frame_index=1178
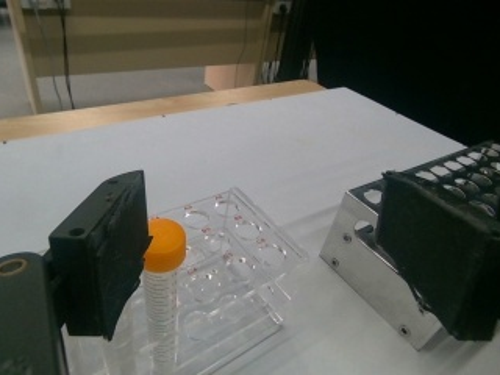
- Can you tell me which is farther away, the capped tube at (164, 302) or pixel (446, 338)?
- Pixel (446, 338)
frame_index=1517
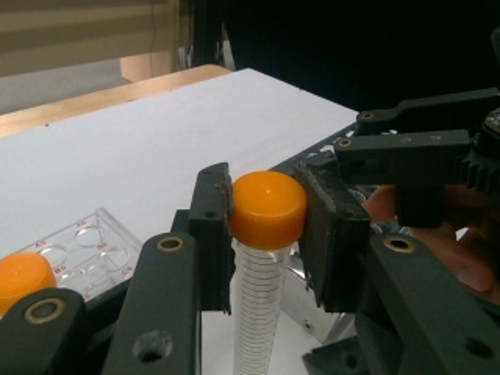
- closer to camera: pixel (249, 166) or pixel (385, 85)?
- Pixel (249, 166)
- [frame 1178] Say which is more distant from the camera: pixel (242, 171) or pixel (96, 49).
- Pixel (96, 49)
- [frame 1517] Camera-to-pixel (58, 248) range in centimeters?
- 18.3 cm
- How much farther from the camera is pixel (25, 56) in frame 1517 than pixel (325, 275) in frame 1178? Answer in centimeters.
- 102.1 cm
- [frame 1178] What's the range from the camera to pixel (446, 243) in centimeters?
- 8.1 cm
